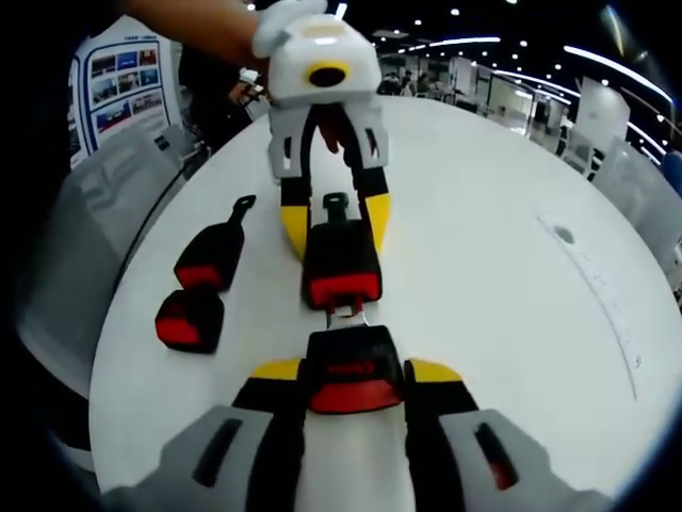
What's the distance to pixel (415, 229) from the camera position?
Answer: The camera is 21.2 cm from pixel (415, 229).
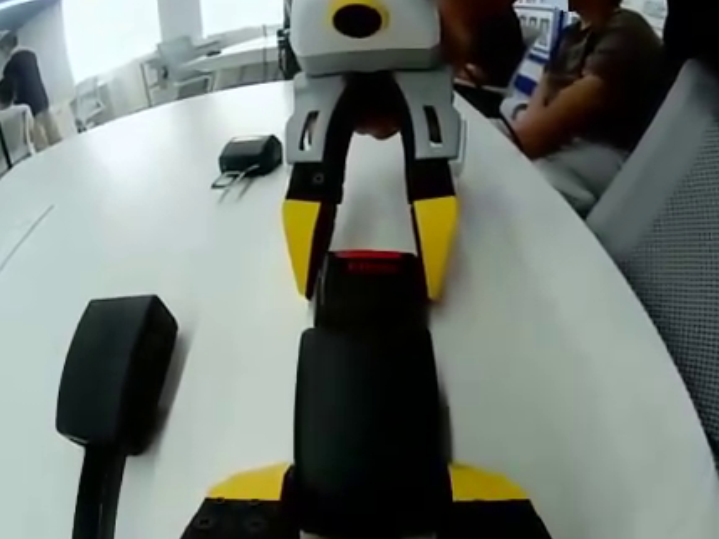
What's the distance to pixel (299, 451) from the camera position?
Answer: The camera is 9.7 cm from pixel (299, 451).
